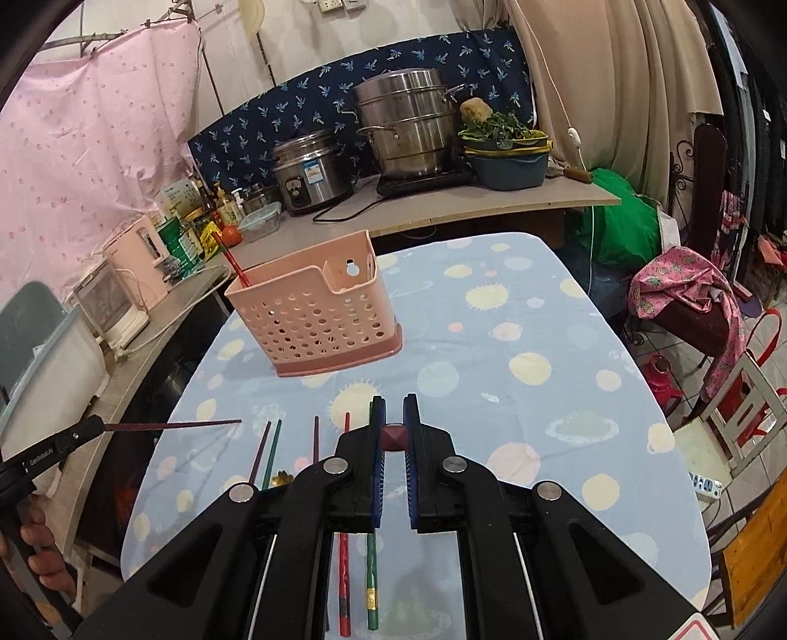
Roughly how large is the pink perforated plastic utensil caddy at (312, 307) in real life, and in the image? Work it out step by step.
Real size ≈ 16.0 cm
Opposite edges: (293, 253), (334, 370)
Size in pixels = √((334 - 293)² + (370 - 253)²) = 124 px
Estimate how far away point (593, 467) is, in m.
0.205
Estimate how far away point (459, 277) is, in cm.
47.9
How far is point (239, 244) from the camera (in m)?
0.930
